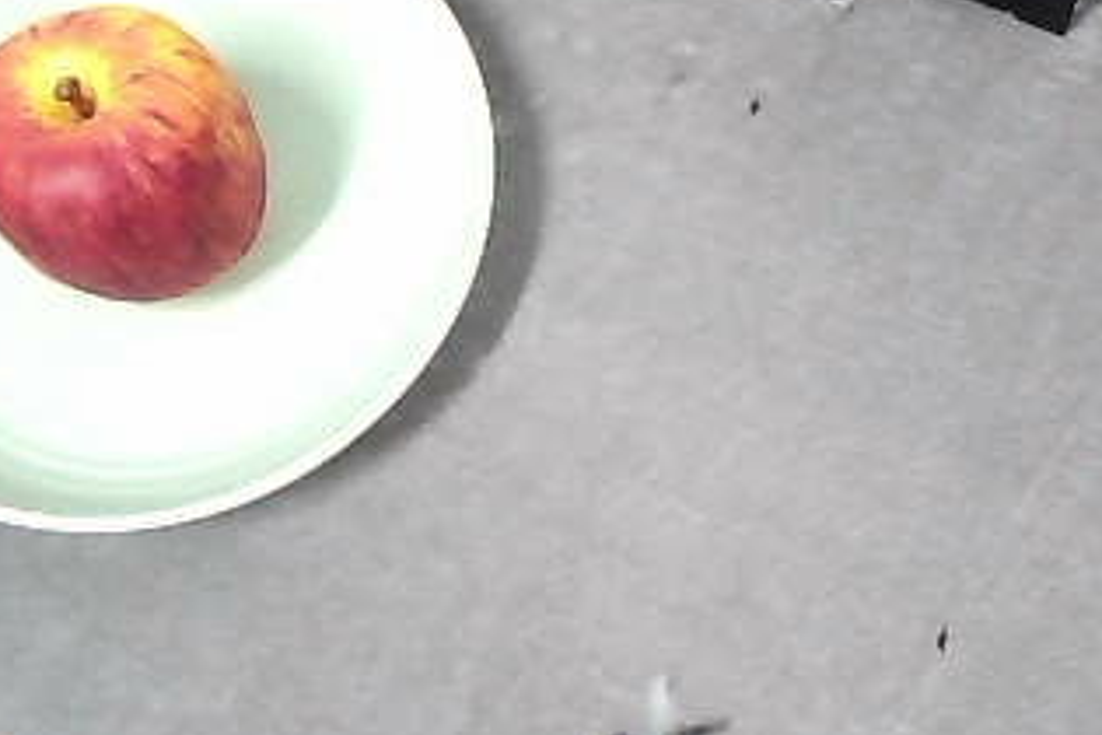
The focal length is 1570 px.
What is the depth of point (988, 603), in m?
0.415
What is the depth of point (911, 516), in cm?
42.3
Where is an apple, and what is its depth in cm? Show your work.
Position in the image: (110, 152)
Opposite edges: (46, 19), (184, 295)
Apparent size = sqrt((184 - 46)^2 + (295 - 19)^2) = 309 px
Real size ≈ 7.5 cm
Depth = focal length * real size / apparent size = 1570 * 7.5 / 309 = 38.1 cm
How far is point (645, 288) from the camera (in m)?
0.444
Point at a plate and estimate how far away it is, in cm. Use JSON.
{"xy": [334, 306], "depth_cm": 43.8}
